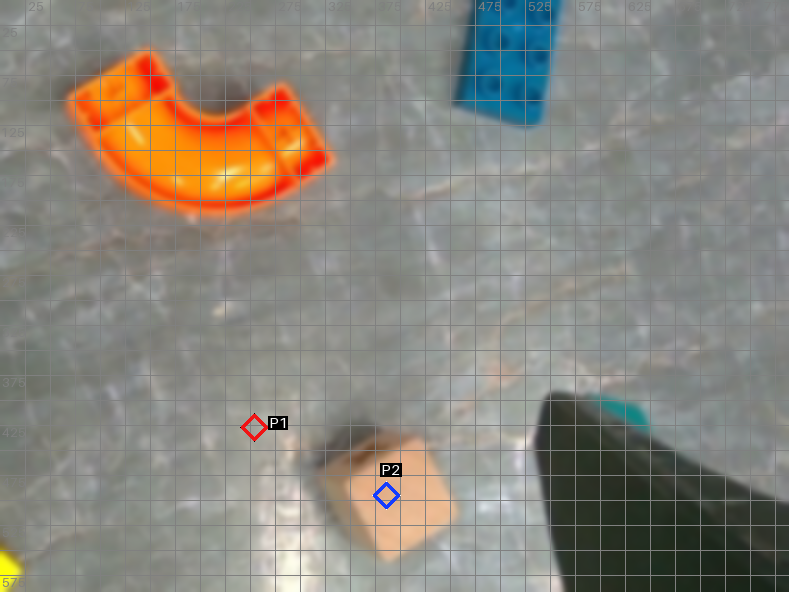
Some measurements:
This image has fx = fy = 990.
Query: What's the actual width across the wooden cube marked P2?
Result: Something like 3.6 centimetres.
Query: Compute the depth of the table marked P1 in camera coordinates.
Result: Maybe 33.4 centimetres.
